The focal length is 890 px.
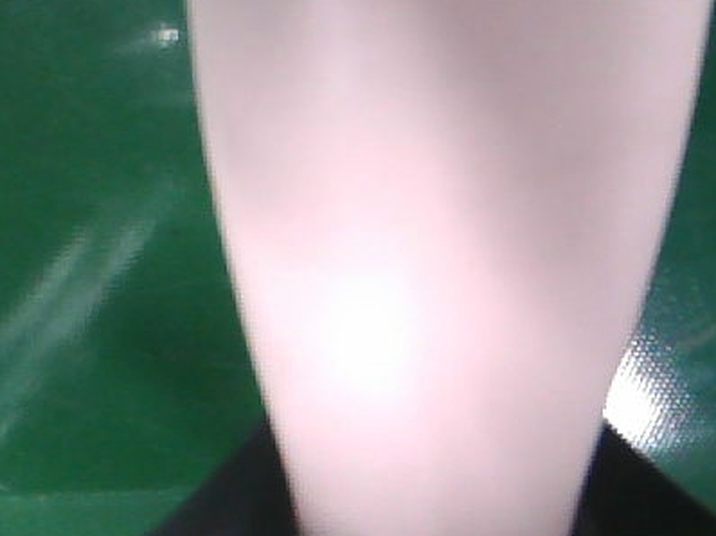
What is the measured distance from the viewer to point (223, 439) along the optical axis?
165 mm

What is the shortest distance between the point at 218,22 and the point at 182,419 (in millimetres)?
105

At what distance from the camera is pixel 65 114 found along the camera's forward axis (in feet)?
0.441

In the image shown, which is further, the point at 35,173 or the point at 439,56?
the point at 35,173

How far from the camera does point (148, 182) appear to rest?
0.457 feet

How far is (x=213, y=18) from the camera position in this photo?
7.4 cm

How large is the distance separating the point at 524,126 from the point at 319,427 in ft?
0.114

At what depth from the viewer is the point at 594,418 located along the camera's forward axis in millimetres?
88

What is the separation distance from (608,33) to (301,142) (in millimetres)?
25

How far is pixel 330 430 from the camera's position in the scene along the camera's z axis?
0.084 metres

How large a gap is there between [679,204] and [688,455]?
0.165 ft

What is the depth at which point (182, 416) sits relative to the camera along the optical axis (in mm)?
163

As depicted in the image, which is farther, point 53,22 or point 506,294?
point 53,22

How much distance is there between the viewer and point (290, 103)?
0.228ft

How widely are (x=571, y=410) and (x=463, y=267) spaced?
22 mm

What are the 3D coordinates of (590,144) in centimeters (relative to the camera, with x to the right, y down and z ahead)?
(1.9, -1.0, 7.0)

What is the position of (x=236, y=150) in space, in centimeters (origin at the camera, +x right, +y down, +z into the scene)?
(-1.0, -1.0, 7.6)

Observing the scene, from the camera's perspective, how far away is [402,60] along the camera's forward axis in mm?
65

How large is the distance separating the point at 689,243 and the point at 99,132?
0.305ft

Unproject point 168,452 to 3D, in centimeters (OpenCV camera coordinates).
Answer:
(-3.4, 3.3, 16.7)

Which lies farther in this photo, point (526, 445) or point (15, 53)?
point (15, 53)
